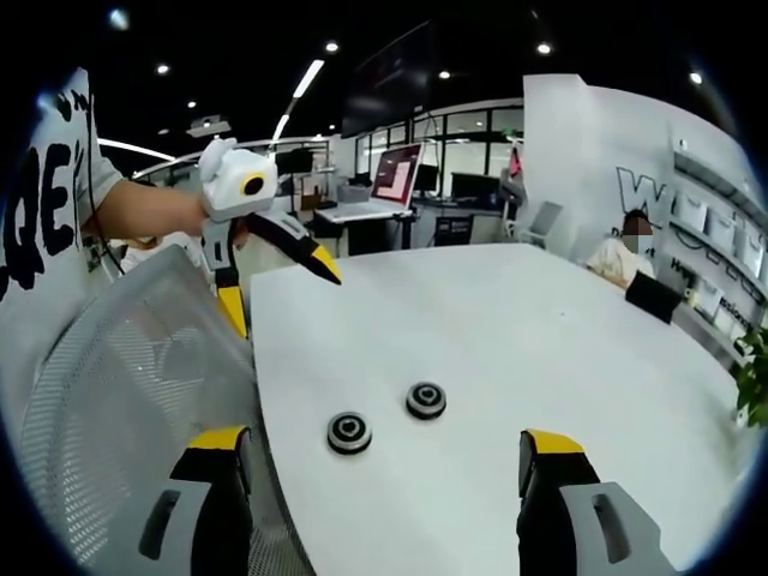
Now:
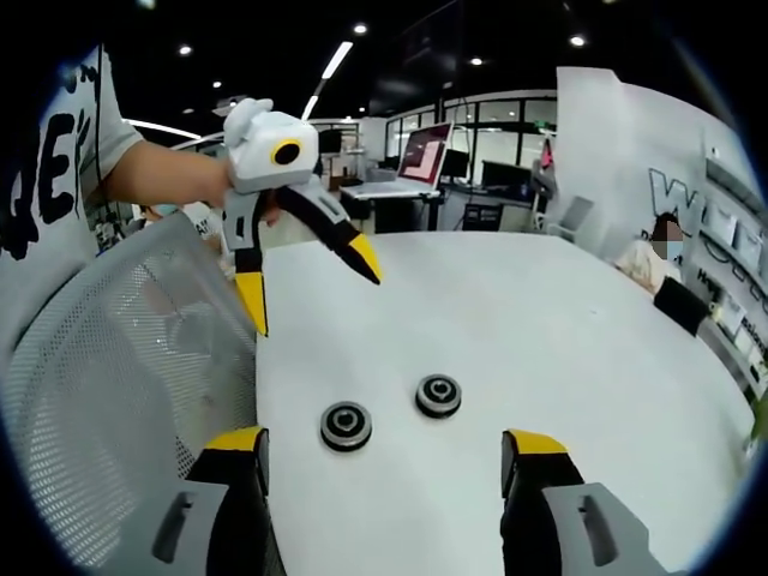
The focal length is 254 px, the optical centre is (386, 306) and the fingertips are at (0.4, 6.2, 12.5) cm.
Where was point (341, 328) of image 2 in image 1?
[329, 344]
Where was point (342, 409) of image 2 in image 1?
[345, 418]
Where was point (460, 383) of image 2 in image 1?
[444, 388]
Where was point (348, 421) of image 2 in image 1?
[351, 428]
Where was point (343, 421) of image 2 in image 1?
[347, 428]
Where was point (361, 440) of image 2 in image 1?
[363, 444]
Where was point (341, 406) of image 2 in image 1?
[344, 415]
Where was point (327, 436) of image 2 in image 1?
[333, 441]
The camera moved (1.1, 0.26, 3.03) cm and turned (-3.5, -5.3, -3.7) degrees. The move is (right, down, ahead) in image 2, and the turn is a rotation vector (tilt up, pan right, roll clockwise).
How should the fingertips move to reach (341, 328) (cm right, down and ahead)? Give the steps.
Same point in image 1: (329, 344)
Lens distortion: too large to triangulate
Depth ~ 31.9 cm
Right of the camera = (x - centre x) * depth / focal length = (341 - 386) * 31.9 / 254 = -5.7 cm
Down from the camera = (y - centre y) * depth / focal length = (328 - 306) * 31.9 / 254 = 2.8 cm
Offset = (right, down, depth) - fingertips = (-5.7, 2.8, 31.9) - (0.4, 6.2, 12.5) = (-6.1, -3.4, 19.4) cm
Between the fingers? no
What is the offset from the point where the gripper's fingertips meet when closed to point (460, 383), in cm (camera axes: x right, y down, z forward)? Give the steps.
Same point in image 1: (444, 388)
Lens distortion: small
With the camera's turn undone = (444, 388) rotated by (3.5, 5.3, 3.7) degrees = (463, 377)
Parallax in y = 377 - 383 = -6 px, too small to triangulate
Depth ~ 25.2 cm
Right of the camera ~ 7.8 cm
Down from the camera ~ 8.1 cm
Offset = (right, down, depth) - fingertips = (7.8, 8.1, 25.2) - (0.4, 6.2, 12.5) = (7.4, 1.9, 12.7) cm
Between the fingers? no
